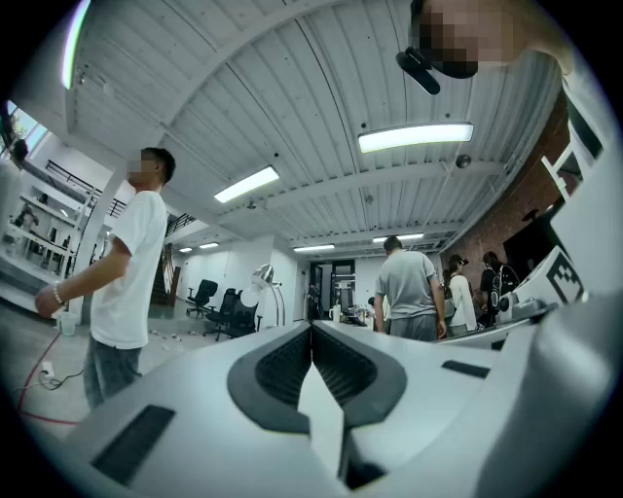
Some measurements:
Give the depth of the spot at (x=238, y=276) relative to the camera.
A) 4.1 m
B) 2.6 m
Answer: A
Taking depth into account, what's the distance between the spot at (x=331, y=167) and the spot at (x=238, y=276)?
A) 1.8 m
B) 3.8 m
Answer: B
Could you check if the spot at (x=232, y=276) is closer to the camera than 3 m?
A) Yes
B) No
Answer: B
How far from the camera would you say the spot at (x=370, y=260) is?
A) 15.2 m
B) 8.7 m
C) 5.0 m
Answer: C
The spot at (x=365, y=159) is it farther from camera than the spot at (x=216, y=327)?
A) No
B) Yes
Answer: A
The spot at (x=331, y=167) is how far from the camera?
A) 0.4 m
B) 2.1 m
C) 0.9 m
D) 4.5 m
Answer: B
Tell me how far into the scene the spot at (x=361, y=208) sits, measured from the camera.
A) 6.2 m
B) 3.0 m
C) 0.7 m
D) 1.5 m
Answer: B
